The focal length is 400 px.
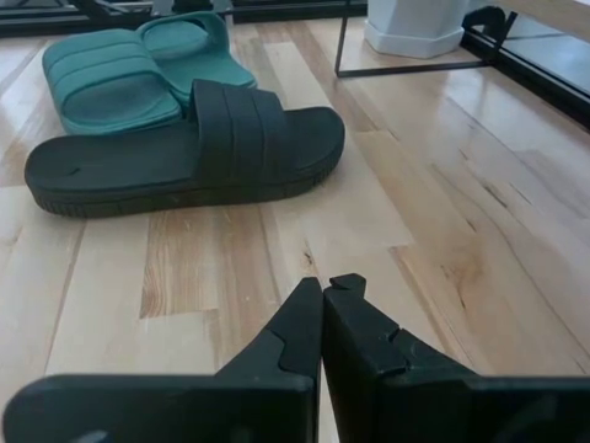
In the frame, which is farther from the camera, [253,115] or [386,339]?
[253,115]

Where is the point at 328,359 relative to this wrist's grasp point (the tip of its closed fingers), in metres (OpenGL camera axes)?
(0.001, -0.012, 0.020)

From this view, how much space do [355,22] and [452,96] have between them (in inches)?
11.29

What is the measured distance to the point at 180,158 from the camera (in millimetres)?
297

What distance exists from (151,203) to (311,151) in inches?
4.89

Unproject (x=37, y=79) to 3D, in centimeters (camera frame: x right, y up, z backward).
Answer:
(-31.0, 17.1, -46.5)

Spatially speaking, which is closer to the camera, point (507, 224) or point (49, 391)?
point (49, 391)

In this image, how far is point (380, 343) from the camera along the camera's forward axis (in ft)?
0.225

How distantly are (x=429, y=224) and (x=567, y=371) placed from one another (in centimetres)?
11.6

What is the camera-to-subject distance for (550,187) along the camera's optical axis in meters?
0.319

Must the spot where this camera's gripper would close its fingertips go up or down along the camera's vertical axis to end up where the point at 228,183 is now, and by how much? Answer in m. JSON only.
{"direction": "up", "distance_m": 0.045}

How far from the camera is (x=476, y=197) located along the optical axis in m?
0.308

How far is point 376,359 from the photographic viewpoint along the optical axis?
0.064m

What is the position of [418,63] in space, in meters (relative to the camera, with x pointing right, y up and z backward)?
(0.158, 0.203, -0.518)

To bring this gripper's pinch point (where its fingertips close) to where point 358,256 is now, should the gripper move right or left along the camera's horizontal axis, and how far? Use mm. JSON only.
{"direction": "right", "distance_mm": 34}

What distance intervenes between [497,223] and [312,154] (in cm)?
14.1

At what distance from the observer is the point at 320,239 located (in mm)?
270

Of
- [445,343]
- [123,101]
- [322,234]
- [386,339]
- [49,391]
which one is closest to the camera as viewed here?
[49,391]

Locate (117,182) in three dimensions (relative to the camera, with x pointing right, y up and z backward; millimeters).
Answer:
(-124, 27, -274)

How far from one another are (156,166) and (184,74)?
17.9 centimetres

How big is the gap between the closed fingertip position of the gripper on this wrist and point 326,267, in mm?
143

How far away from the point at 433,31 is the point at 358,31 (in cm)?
12.6

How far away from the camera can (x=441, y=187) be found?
0.316 meters

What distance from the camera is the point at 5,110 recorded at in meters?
0.406

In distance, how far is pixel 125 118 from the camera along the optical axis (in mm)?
340

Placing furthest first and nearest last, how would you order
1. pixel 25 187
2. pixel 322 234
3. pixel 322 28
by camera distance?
1. pixel 322 28
2. pixel 25 187
3. pixel 322 234

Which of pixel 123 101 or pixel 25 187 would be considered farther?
pixel 123 101
